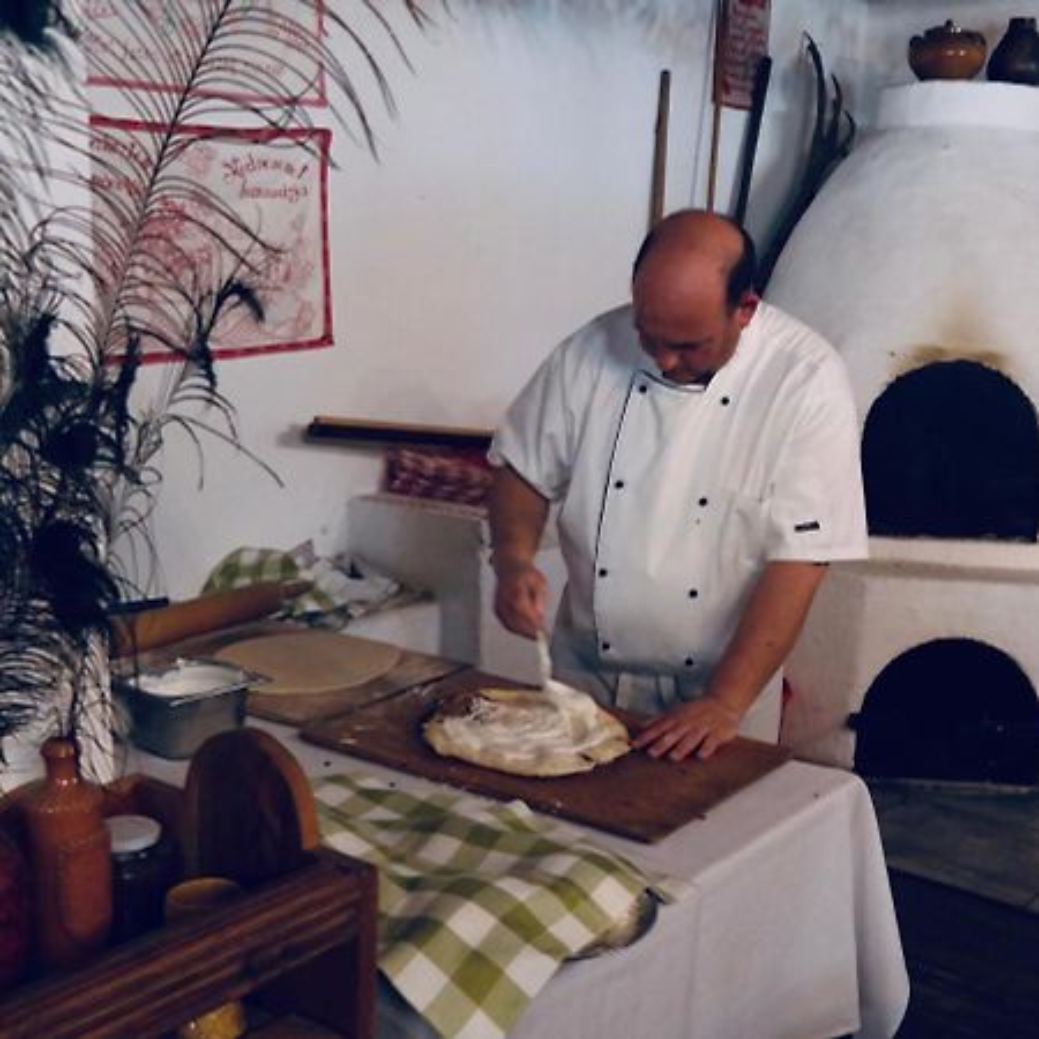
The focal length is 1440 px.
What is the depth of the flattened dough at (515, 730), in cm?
213.1
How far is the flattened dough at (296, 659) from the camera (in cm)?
257.6
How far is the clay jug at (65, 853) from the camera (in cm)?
129.7
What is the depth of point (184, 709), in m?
2.154
